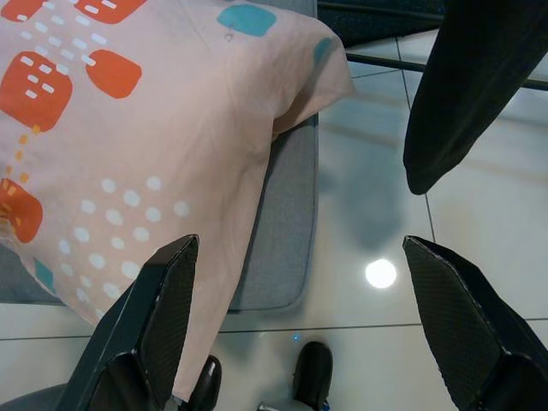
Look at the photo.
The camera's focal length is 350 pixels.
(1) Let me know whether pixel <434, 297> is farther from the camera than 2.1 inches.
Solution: Yes
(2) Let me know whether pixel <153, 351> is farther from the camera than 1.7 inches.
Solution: Yes
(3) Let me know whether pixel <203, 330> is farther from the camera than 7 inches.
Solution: Yes
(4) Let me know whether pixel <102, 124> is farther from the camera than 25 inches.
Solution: No
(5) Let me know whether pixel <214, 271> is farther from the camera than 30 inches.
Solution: No
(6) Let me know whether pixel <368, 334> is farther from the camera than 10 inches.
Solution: Yes
